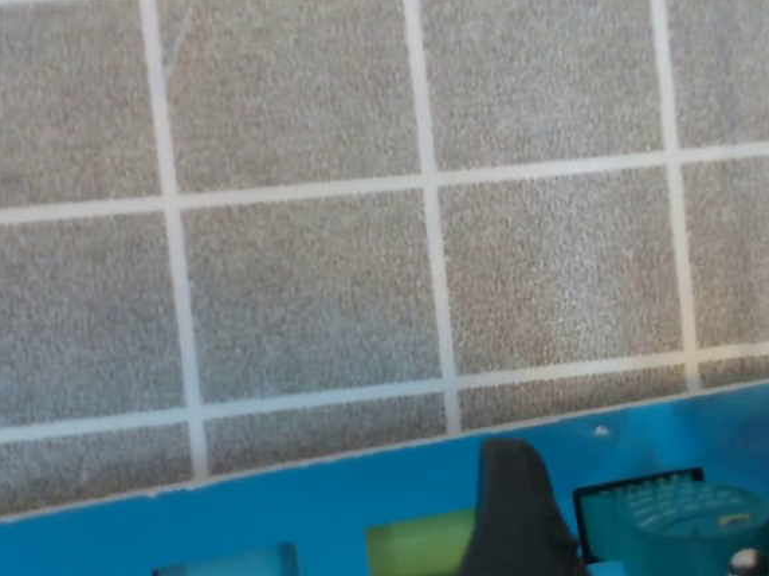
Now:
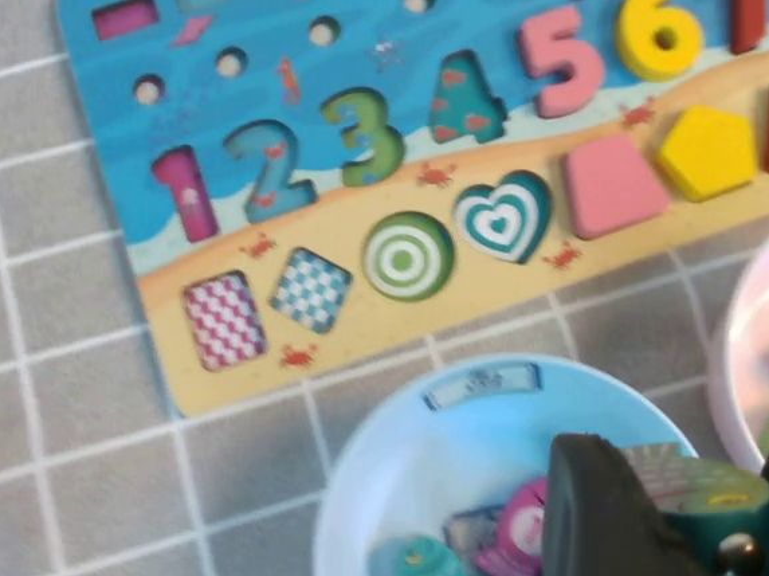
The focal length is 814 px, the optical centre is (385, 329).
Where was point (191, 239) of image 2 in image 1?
out of view
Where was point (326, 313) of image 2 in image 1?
out of view
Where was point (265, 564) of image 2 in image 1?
out of view
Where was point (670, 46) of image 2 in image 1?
out of view
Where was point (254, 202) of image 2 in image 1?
out of view
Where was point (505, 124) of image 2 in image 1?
out of view
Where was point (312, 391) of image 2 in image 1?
out of view
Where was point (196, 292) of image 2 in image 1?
out of view
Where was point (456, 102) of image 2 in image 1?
out of view
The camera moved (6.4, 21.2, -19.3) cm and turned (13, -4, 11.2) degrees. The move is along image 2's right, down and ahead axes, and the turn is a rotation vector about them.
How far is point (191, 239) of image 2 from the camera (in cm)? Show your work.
In image 1: out of view, so can't triangulate
Estimated depth ≈ 32.8 cm
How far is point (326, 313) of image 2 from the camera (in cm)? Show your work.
In image 1: out of view, so can't triangulate
Estimated depth ≈ 31.9 cm
